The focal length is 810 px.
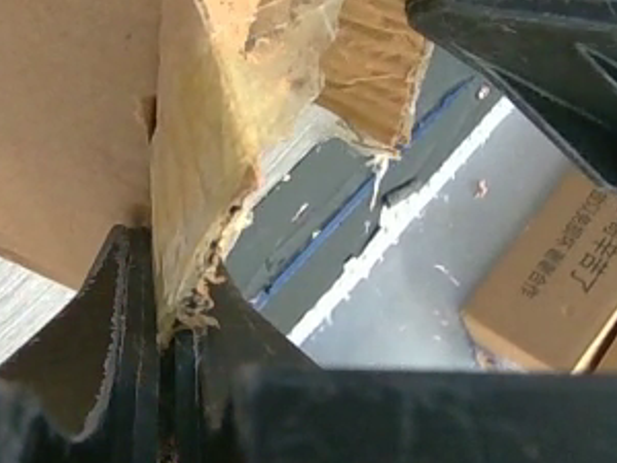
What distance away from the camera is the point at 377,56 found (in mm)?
199

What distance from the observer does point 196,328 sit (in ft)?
0.310

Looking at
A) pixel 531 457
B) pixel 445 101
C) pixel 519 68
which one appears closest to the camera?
pixel 531 457

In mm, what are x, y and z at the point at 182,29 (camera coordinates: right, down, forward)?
(-17, -26, 103)

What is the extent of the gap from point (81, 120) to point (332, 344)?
0.414 meters

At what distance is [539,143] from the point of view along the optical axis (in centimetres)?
63.3

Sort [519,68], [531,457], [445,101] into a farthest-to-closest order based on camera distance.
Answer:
[445,101] → [519,68] → [531,457]

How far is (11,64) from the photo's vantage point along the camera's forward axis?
0.127 m

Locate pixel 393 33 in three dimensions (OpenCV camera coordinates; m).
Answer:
(0.020, -0.047, 0.195)

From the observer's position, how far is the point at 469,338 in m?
0.713

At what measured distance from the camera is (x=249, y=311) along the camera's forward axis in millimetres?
101

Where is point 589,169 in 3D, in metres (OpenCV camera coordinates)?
(0.072, -0.017, 0.223)

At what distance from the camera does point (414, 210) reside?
0.530 meters

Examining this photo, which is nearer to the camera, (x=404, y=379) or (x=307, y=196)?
(x=404, y=379)

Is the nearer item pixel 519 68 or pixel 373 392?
pixel 373 392

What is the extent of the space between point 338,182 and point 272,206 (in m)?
0.050

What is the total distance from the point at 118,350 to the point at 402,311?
51.0cm

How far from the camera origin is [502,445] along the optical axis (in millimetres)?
35

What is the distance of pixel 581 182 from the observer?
0.689m

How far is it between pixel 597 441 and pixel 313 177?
39.6 centimetres

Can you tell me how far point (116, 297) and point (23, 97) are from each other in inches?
1.97

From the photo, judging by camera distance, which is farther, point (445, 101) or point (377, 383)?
point (445, 101)

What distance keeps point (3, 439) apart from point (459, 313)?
0.656 m
